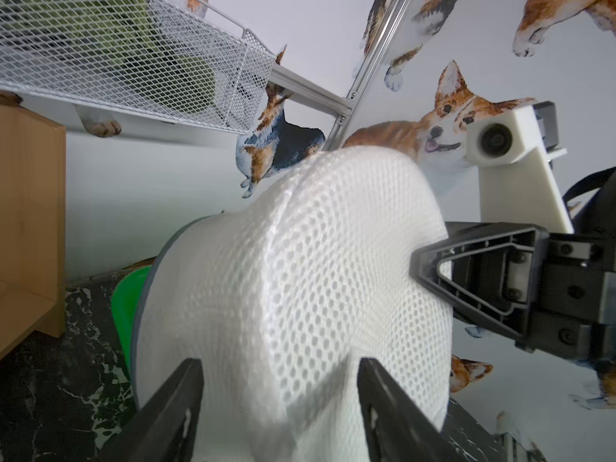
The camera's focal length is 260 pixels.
Please report the distance between the lens and pixel 76,96. Give it in centimeters. Answer: 20.5 centimeters
Calculate the distance from pixel 76,96 to pixel 73,76. Give it in centimeters. Answer: 1.4 centimeters
Out of pixel 348,109 and pixel 130,239, which is closer in? Answer: Pixel 130,239
How much extra distance from the camera does pixel 225,183 have compared with pixel 73,76 (centimeters)? Answer: 38.6 centimeters
How far from the camera would you say pixel 464,236 is (centimeters)? Answer: 18.2 centimeters
Pixel 547,123 — depth (centimeters)? Answer: 19.7 centimeters
Determine the distance from pixel 225,183 to pixel 348,109. Give it in centimeters. Answer: 39.9 centimeters
